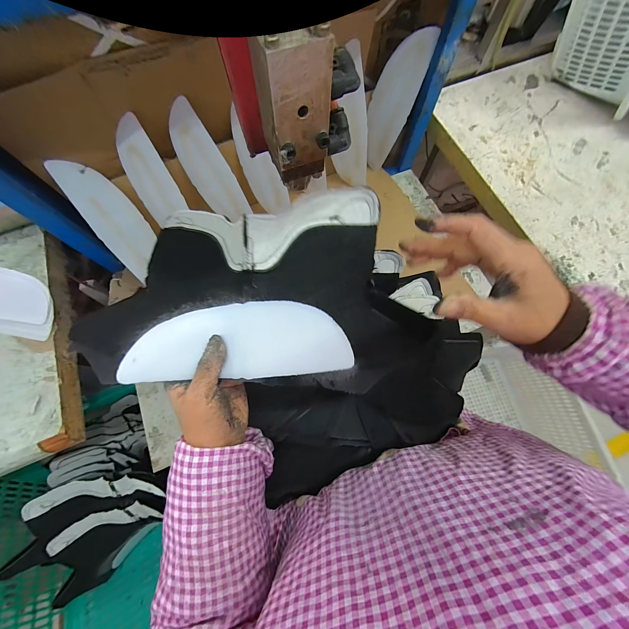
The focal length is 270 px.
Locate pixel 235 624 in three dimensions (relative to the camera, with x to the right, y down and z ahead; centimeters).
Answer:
(-7.0, 27.5, 23.7)

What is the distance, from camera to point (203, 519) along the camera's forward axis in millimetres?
235

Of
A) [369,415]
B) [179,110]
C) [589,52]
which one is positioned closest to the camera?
[369,415]

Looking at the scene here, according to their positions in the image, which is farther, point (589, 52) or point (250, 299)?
point (589, 52)

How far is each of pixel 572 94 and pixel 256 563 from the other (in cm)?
97.0

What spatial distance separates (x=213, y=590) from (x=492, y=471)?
0.266m

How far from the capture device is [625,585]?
13.4 centimetres

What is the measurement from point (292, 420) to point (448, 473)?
0.177 meters

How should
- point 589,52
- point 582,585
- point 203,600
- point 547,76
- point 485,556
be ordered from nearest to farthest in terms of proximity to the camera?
point 582,585
point 485,556
point 203,600
point 589,52
point 547,76

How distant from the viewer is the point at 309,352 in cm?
23.4

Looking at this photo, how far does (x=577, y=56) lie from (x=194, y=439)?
0.900 m

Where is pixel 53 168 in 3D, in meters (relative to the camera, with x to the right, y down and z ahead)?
(-0.361, -0.202, 0.369)

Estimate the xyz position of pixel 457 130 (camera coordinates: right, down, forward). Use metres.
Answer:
(0.284, -0.365, 0.529)

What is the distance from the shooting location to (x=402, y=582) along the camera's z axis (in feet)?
0.577

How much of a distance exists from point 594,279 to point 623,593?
1.540ft

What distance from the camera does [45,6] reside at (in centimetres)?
22.1

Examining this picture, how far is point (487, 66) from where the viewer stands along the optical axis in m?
0.574

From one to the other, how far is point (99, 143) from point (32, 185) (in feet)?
0.341

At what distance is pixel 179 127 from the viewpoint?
39.6 cm

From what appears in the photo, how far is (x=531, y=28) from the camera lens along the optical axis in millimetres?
591

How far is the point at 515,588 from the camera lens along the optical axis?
0.147m

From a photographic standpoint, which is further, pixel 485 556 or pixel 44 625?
pixel 44 625

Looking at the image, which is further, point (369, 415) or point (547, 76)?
point (547, 76)
